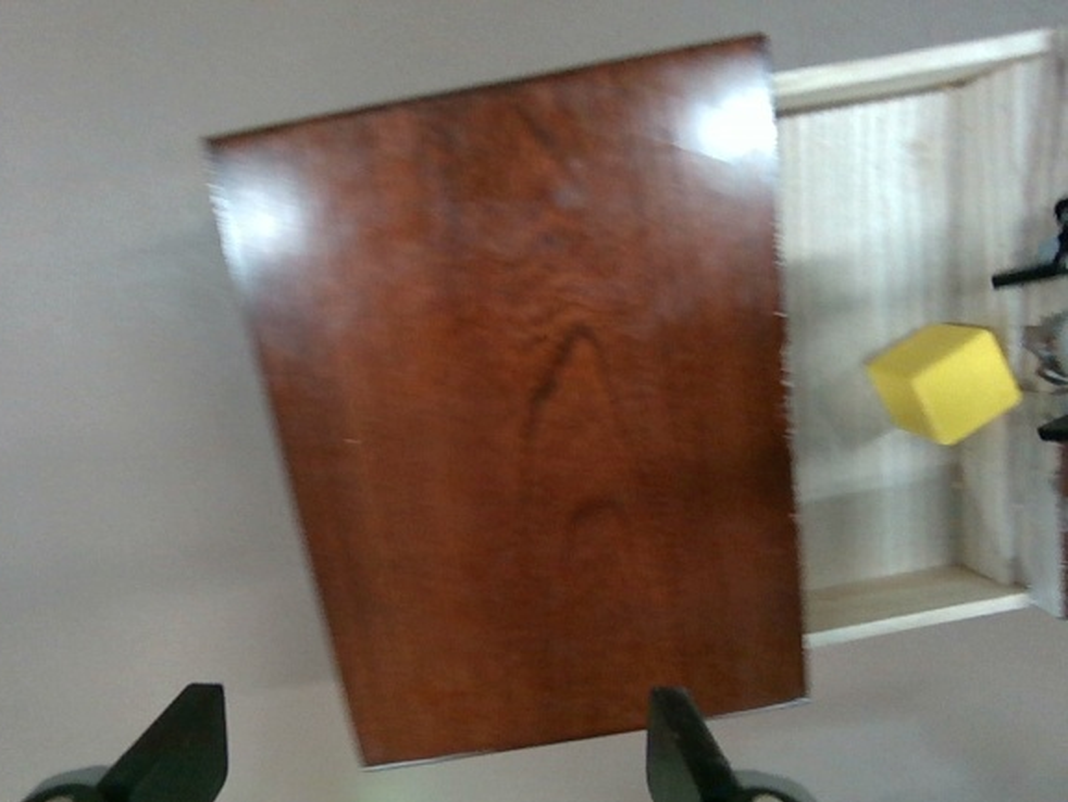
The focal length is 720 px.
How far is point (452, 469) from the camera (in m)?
0.364
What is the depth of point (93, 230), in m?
0.535
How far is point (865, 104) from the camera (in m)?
0.407
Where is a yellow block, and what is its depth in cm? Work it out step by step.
Pixel: (943, 380)
Endpoints: (916, 334), (974, 429)
Size in the image = sqrt((974 - 916)**2 + (429 - 334)**2) = 111 px
Actual size ~ 6.5 cm
Depth = focal length * actual size / size in the image = 720 * 6.5 / 111 = 42.2 cm
